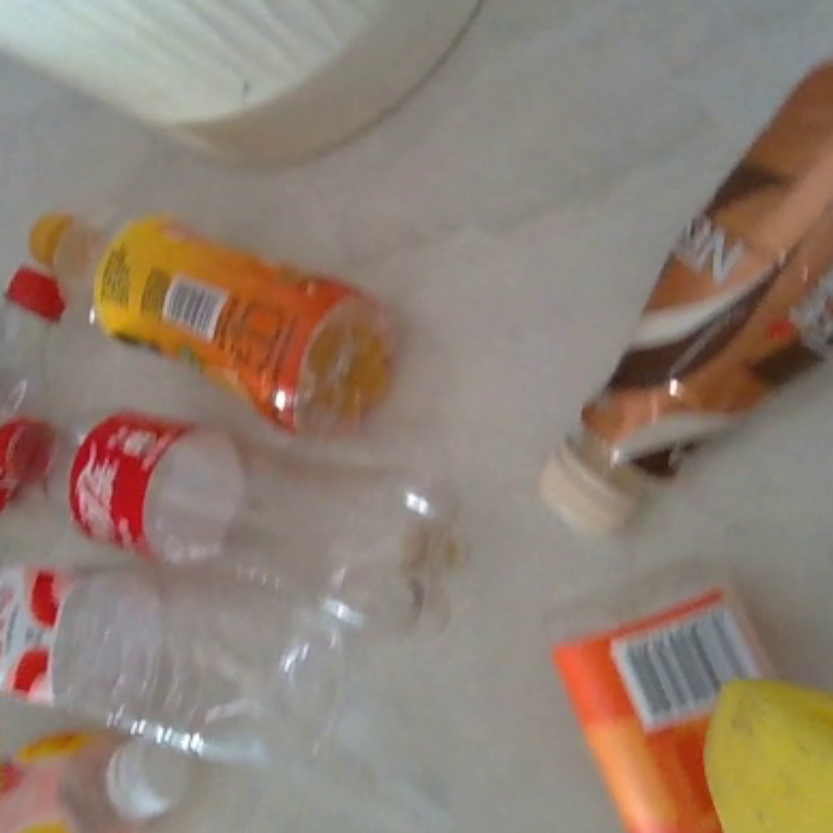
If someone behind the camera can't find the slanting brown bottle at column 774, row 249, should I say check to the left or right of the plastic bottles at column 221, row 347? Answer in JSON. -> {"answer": "right"}
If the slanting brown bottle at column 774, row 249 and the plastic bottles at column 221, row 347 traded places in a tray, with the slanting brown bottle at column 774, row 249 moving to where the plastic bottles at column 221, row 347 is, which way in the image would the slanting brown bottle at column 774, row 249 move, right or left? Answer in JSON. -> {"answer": "left"}
